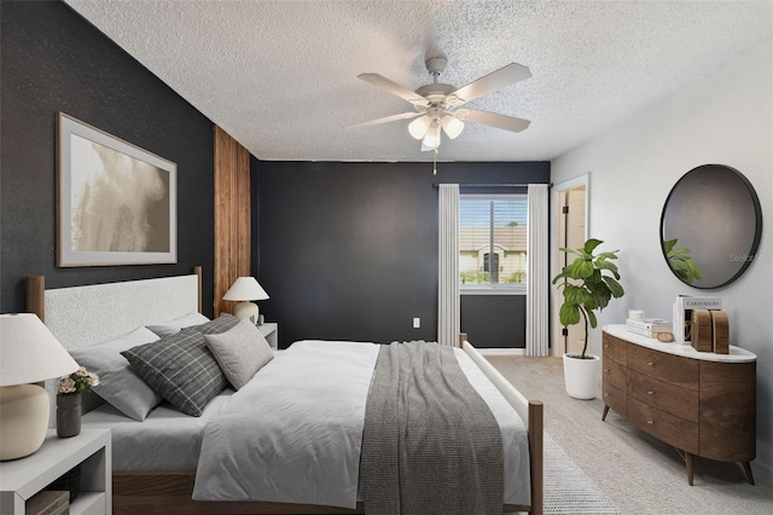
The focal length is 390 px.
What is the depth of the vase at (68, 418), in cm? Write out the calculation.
Edge pixels: (68, 393), (68, 438)
Physical span ≈ 17.7 cm
Apparent span = 438 - 393 = 45 px
Depth = focal length * physical span / apparent span = 390 * 17.7 / 45 = 153.4 cm
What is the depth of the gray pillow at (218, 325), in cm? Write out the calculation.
Edge pixels: (200, 332), (236, 317)
Physical span ≈ 26.8 cm
Apparent span = sqrt((236 - 200)^2 + (332 - 317)^2) = 39 px
Depth = focal length * physical span / apparent span = 390 * 26.8 / 39 = 268.0 cm
